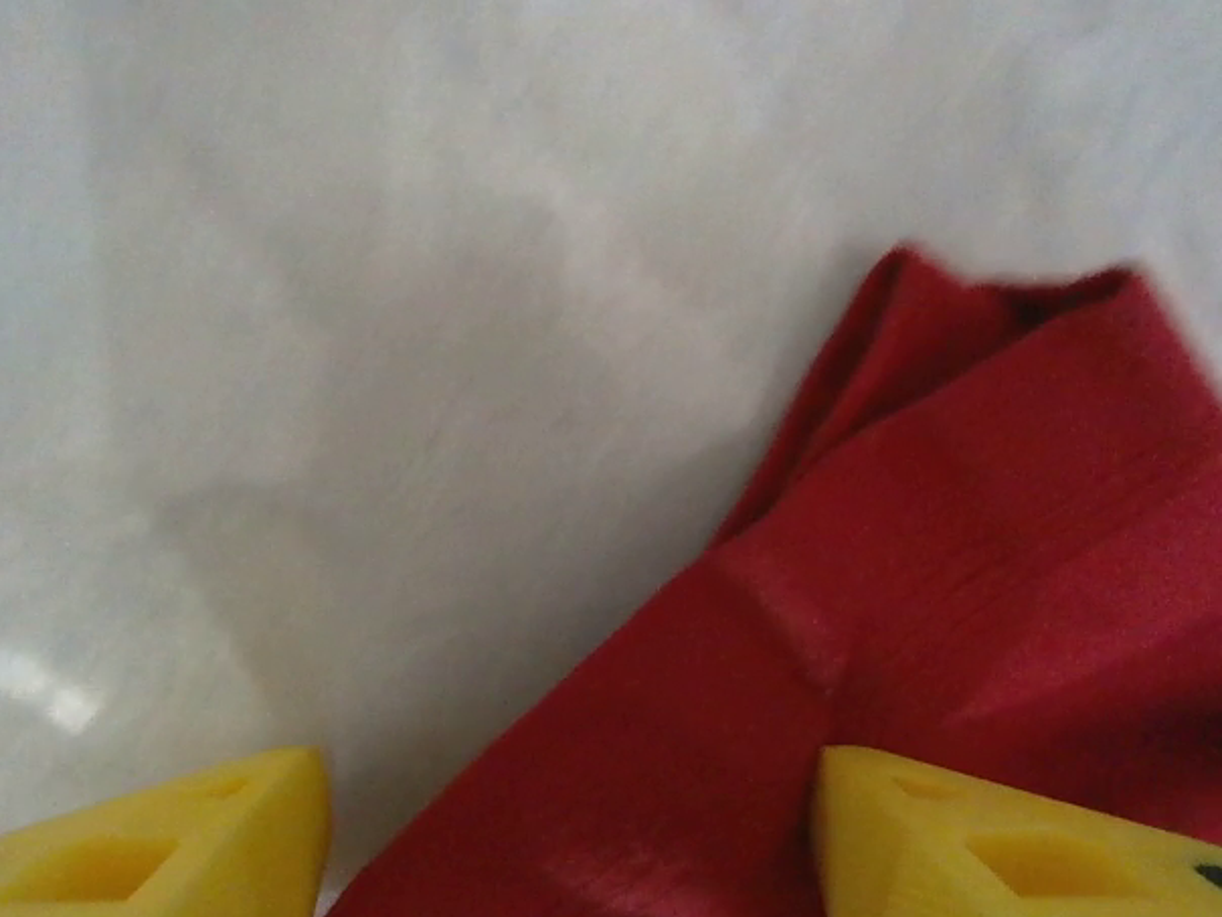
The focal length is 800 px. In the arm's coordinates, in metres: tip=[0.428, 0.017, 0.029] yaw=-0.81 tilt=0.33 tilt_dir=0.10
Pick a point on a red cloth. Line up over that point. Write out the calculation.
Red cloth: at (964, 567)
Where the gripper would land: (569, 789)
Offset right in the image ≈ 0.046 m
Offset up in the image ≈ 0.025 m
Image right, in the arm's axes = (cos(yaw), sin(yaw)) = (cos(-0.81), sin(-0.81)) = (0.689, -0.724)
Image up, in the arm's axes = (-sin(yaw), cos(yaw)) = (0.724, 0.689)
Move = offset right × image right + offset up × image up = 0.046 × (0.689, -0.724) + 0.025 × (0.724, 0.689) = (0.050, -0.016) m
Target = tip + move = (0.428, 0.017) + (0.050, -0.016) = (0.478, 0.001) m
Length of the move = √(0.050² + (-0.016)²) = 0.052 m
Lined up before moving (within 0.02 m)? 0.052 ≥ 0.02, so no
